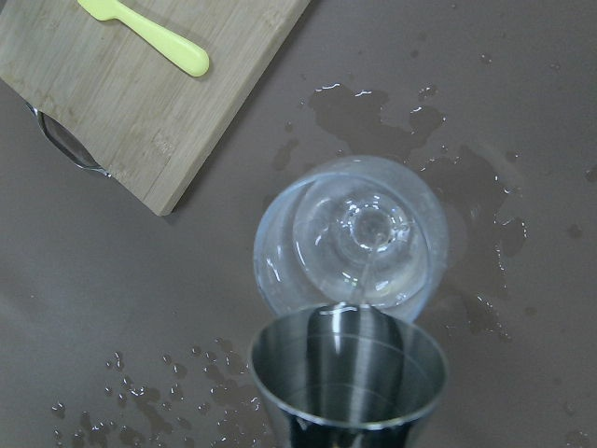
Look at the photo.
Of the point at (139, 153) and the point at (503, 276), the camera is farther from the point at (139, 153).
Checking the point at (138, 284) against the point at (319, 90), the one with less depth is the point at (319, 90).
The camera sees the point at (367, 121) at a depth of 331 mm.
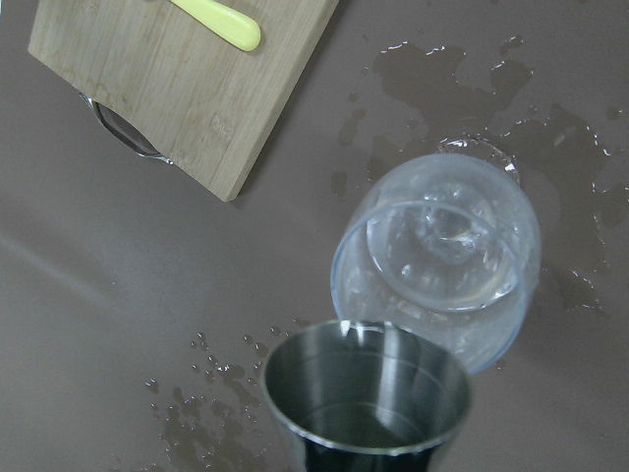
Of the point at (481, 147) and the point at (5, 363), the camera is farther from the point at (5, 363).
Checking the point at (358, 371) against the point at (330, 295), the one with less depth is the point at (358, 371).
The camera sees the point at (237, 147) at a depth of 363 mm.
